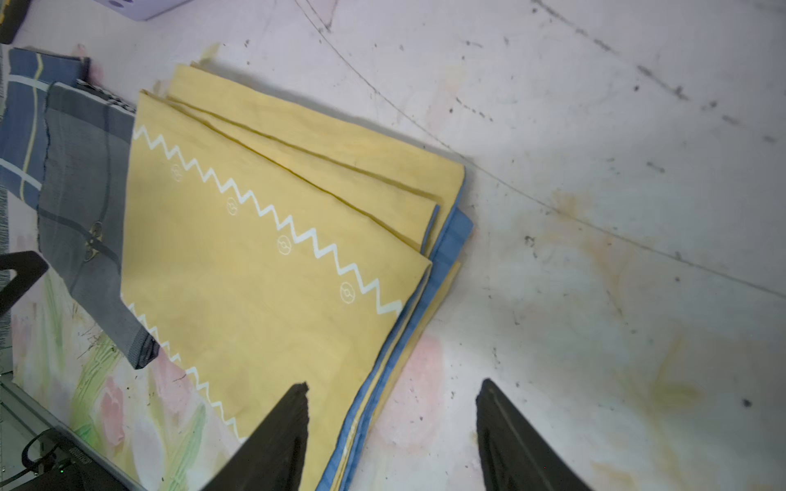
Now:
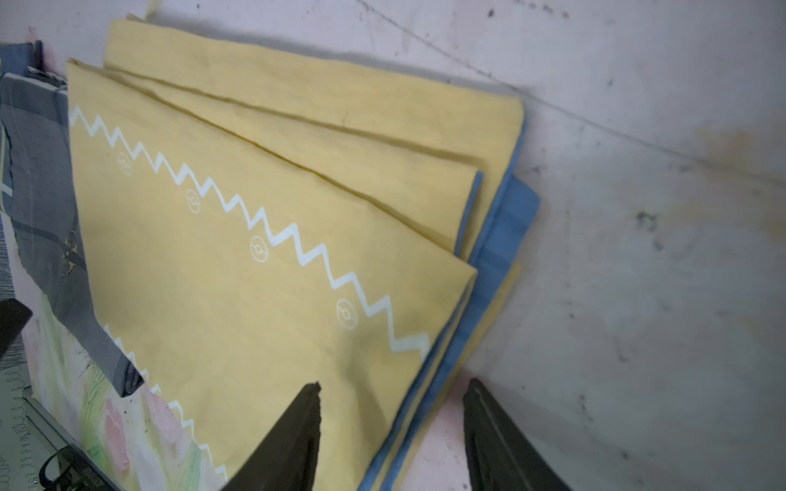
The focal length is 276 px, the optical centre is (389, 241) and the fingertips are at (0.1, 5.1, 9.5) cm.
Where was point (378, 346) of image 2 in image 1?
[368, 312]
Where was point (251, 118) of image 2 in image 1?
[289, 153]
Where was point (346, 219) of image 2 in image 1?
[353, 227]
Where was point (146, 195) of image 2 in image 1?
[195, 200]
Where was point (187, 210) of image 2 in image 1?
[226, 212]
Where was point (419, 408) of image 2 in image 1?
[391, 355]
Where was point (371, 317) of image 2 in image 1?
[365, 294]
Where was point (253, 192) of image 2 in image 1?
[284, 204]
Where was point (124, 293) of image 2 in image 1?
[158, 276]
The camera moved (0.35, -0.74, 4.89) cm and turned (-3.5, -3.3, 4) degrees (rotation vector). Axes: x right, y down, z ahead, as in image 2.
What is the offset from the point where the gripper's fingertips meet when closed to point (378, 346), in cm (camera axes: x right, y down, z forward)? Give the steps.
Match in image 1: (368, 312)
Lens distortion: small
Corrected for the turn = (368, 312) rotated by (3.5, 3.3, -4) degrees = (388, 295)
Disparity in y = 295 - 346 = -51 px
Pixels from centre = 295 - 241 = 54 px
Depth = (focal length · move down - pixels from centre · move ahead) / disparity = (276 · (-0.74) - 54 · 4.89) / (-51) = (-204.24 - 264.06) / (-51) = -468.3 / (-51) = 9.2 cm
Right of the camera ≈ -0.4 cm
Down from the camera ≈ 3.3 cm
Offset = (right, down, depth) - fingertips = (-0.4, 3.3, 9.2) - (0.1, 5.1, 9.5) = (-0.5, -1.8, -0.3) cm
Between the fingers? maybe
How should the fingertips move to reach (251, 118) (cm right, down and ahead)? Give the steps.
Match in image 1: (289, 153)
Lens distortion: small
Corrected for the turn = (289, 153) rotated by (3.5, 3.3, -4) degrees = (298, 143)
Disparity in x = 298 - 251 = 47 px
Pixels from centre = 298 - 389 = -91 px
Depth = (focal length · move right - pixels from centre · move ahead) / disparity = (276 · 0.35 - (-91) · 4.89) / 47 = (96.6 - (-444.99)) / 47 = 541.59 / 47 = 11.5 cm
Right of the camera ≈ -5.7 cm
Down from the camera ≈ -4.8 cm
Offset = (right, down, depth) - fingertips = (-5.7, -4.8, 11.5) - (0.1, 5.1, 9.5) = (-5.8, -9.9, 2.0) cm
Between the fingers? no
